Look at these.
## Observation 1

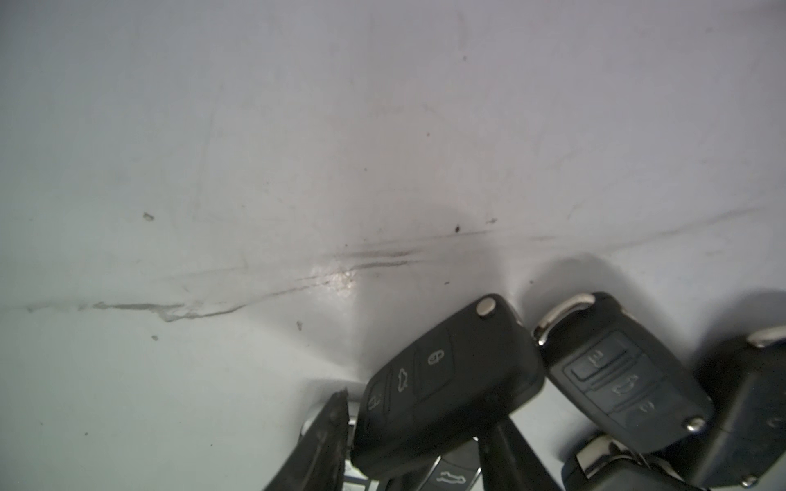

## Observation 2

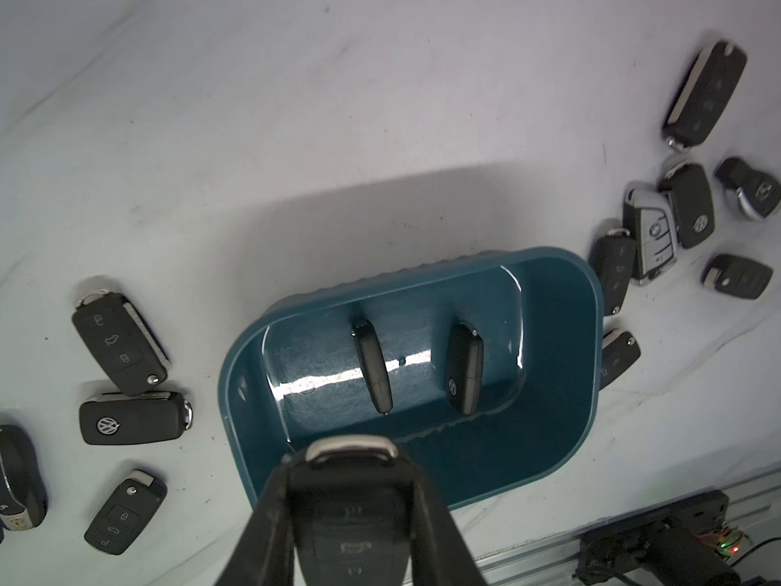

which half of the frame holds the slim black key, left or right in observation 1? right
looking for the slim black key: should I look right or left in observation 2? left
